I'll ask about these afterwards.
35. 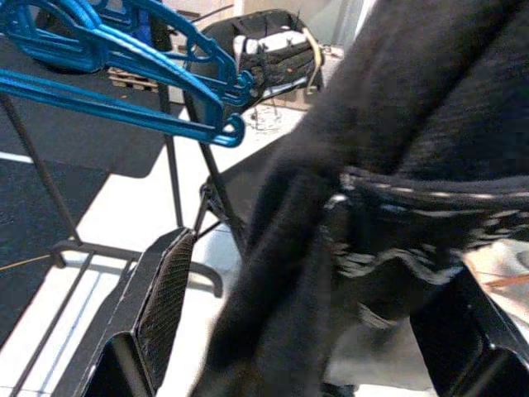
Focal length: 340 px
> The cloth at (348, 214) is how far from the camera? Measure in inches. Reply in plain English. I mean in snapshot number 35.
The cloth at (348, 214) is at a depth of 2.8 inches.
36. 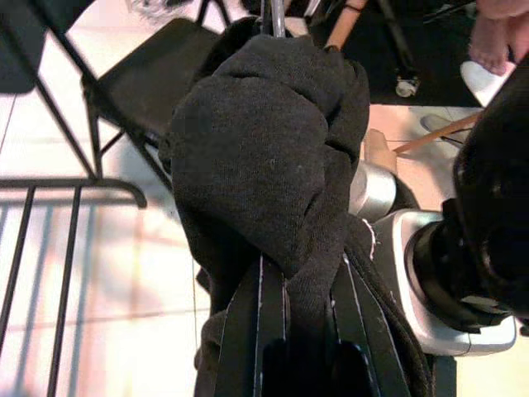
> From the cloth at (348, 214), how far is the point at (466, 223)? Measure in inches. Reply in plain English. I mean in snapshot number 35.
Straight-line distance, the cloth at (348, 214) to the point at (466, 223): 0.9 inches.
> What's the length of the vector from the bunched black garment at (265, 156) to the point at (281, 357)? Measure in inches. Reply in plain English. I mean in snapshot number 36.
Going straight from the bunched black garment at (265, 156) to the point at (281, 357) covers 1.8 inches.
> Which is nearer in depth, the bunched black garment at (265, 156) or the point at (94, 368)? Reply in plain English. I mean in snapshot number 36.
Checking the bunched black garment at (265, 156) against the point at (94, 368), the one with less depth is the bunched black garment at (265, 156).
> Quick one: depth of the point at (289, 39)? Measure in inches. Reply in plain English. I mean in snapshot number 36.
The depth of the point at (289, 39) is 4.7 inches.
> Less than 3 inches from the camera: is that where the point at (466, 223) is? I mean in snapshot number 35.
Yep
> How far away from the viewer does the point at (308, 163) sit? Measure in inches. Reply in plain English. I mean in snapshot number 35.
The estimated depth of the point at (308, 163) from the camera is 2.9 inches.
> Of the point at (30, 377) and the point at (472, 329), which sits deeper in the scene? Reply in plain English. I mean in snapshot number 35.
Measured from the camera, the farther of the point at (30, 377) and the point at (472, 329) is the point at (30, 377).
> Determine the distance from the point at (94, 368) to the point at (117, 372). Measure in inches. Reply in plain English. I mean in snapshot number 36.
The vector from the point at (94, 368) to the point at (117, 372) has a length of 2.1 inches.
